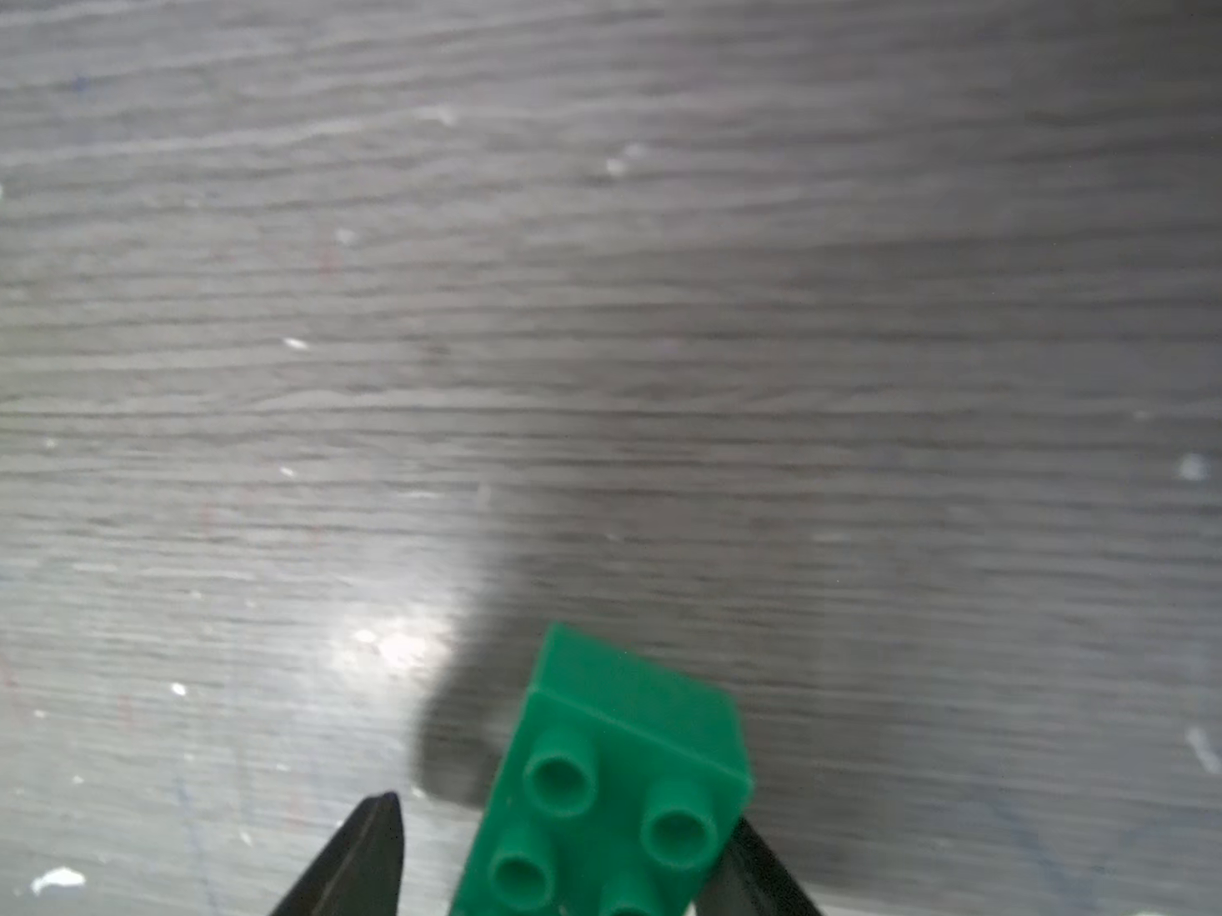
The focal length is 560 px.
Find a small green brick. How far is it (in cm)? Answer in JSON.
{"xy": [620, 797], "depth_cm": 7.5}
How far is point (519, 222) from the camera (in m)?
0.08
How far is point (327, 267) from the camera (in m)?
0.08
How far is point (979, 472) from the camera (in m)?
0.07
